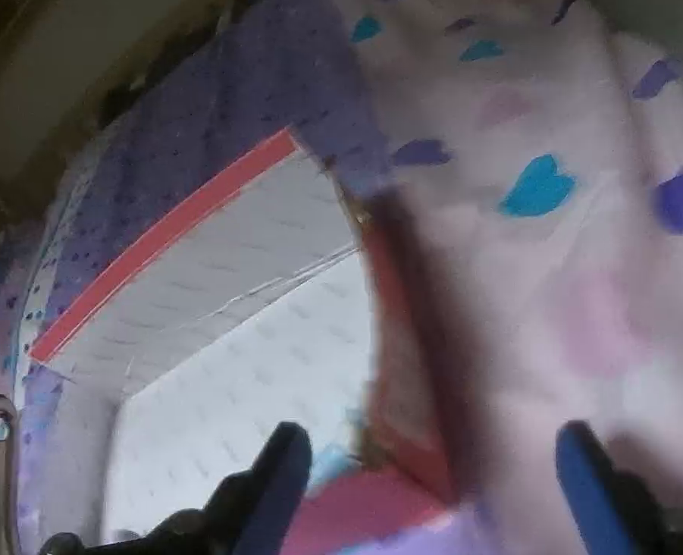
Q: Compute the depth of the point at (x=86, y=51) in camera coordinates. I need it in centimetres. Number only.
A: 117
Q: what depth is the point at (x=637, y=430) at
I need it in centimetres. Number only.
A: 12
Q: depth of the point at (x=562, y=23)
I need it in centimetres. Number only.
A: 32
